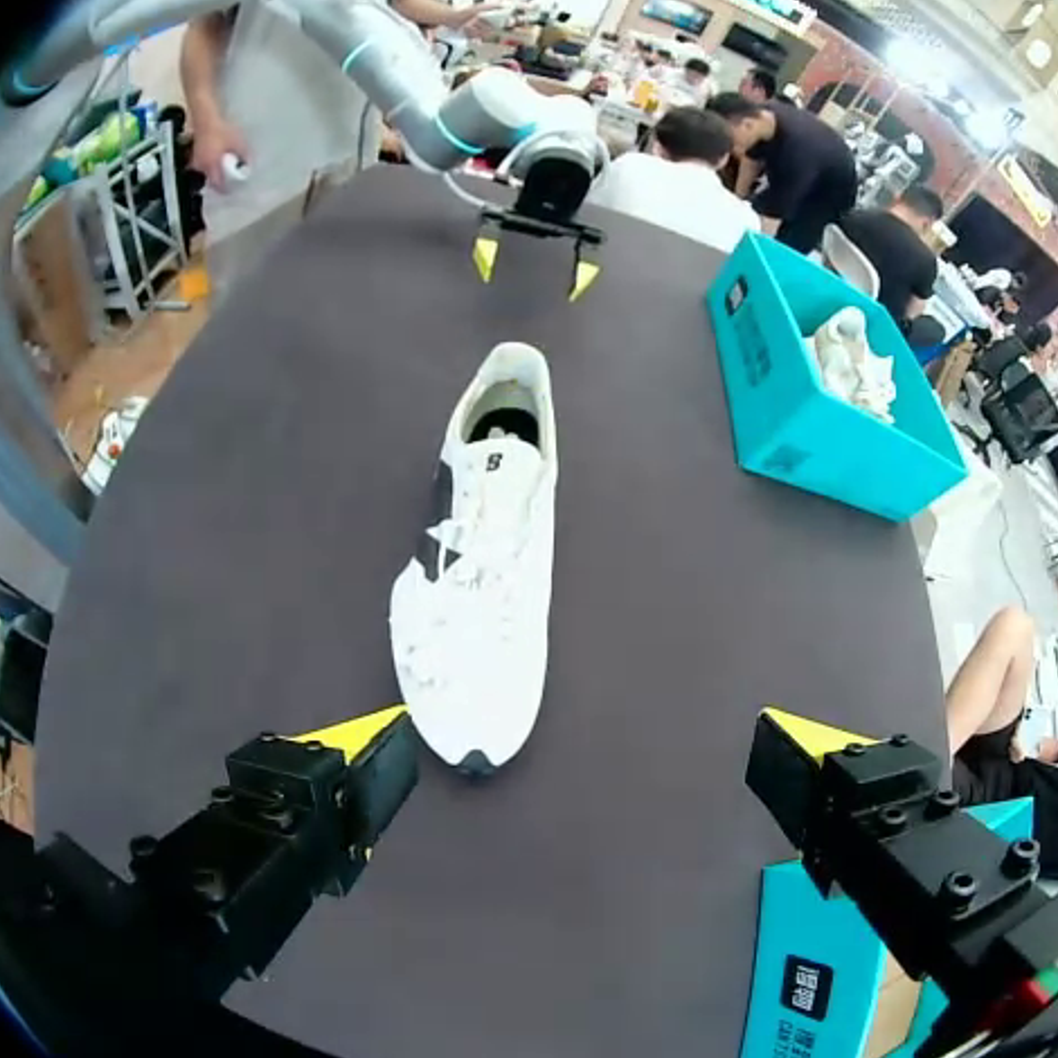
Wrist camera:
**How broad is the white sneaker?
[A] 0.8 inches
[B] 1.7 inches
[C] 7.4 inches
[D] 3.5 inches**
D

**I'd like the distance from the camera to the white sneaker.
[A] 18.4 inches
[B] 11.3 inches**
B

